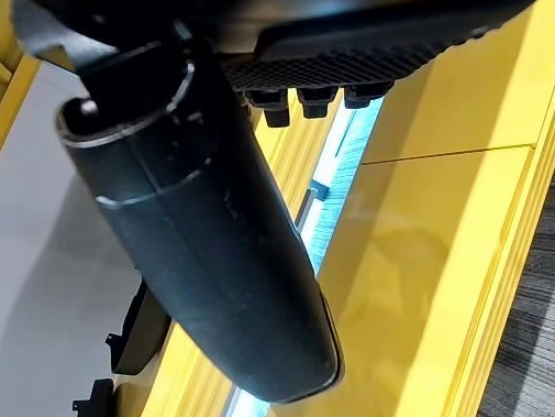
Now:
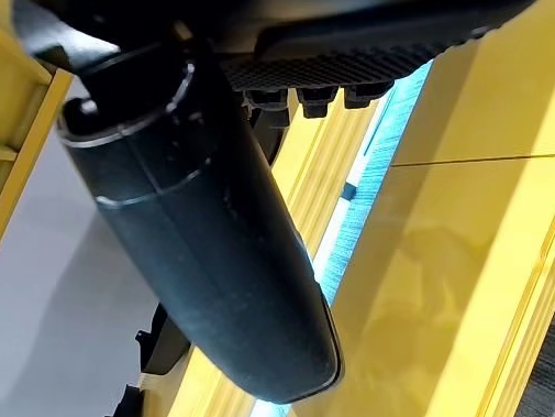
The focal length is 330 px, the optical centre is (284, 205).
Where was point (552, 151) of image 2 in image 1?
[507, 143]
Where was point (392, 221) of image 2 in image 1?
[364, 217]
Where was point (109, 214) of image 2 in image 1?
on the gripper
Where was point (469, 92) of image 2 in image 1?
[431, 92]
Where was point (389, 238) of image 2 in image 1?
[361, 233]
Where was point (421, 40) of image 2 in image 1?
on the gripper
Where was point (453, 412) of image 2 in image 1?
[425, 395]
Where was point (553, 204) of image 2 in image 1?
[509, 192]
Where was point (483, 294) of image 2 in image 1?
[449, 280]
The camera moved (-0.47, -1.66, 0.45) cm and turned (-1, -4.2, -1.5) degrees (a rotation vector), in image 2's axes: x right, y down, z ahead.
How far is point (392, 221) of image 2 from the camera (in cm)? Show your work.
Same point in image 1: (364, 217)
Lens distortion: small
Without the rotation = (364, 217) rotated by (1, 4.2, 1.5) degrees = (390, 214)
Disparity in y = 214 - 221 = -7 px, too small to triangulate
Depth by eye ≈ 74.7 cm
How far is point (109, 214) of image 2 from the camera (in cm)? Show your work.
Same point in image 1: it moves with the camera, so can't triangulate
Depth by eye ≈ 6.3 cm
